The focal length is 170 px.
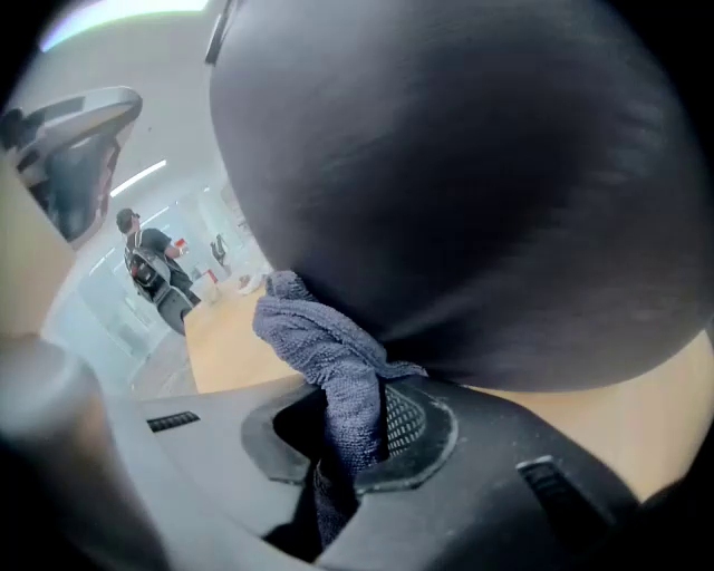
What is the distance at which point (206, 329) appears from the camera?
13.19 inches

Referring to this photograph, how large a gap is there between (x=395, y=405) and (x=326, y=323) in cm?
5.5

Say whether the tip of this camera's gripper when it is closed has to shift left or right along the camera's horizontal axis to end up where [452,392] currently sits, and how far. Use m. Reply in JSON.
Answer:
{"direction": "right", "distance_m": 0.052}

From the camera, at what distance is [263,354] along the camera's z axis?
0.213 meters

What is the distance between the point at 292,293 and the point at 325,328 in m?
0.031

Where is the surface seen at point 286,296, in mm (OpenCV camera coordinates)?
(-41, 8, 99)

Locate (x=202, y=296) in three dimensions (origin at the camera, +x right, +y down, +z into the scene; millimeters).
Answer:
(-438, 38, 391)

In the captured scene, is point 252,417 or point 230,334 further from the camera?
point 230,334

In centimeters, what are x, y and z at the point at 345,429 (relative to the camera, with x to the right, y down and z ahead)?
(-0.4, 7.3, 6.8)

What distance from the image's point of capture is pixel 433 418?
51 millimetres

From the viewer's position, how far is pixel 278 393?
67 millimetres

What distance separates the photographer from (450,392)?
0.063 meters

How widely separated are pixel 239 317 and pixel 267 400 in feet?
1.092

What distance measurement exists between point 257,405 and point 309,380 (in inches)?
1.15

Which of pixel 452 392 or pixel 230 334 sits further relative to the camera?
pixel 230 334

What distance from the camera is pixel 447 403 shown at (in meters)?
0.056

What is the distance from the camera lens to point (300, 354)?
0.271 feet

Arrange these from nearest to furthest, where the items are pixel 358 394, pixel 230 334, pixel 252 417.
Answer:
pixel 252 417
pixel 358 394
pixel 230 334

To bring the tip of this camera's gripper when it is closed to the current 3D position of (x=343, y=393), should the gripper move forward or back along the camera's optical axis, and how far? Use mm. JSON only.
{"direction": "back", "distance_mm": 32}

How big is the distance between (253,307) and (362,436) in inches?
13.43

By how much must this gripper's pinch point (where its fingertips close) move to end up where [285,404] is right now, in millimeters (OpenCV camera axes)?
(-22, -2, -47)

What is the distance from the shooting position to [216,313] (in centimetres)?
38.1

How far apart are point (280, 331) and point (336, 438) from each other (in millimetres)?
65

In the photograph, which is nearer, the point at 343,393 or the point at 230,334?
the point at 343,393

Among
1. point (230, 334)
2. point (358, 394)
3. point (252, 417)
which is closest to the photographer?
point (252, 417)

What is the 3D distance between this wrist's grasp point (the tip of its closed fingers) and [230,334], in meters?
0.298

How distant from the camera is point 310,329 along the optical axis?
0.088 meters
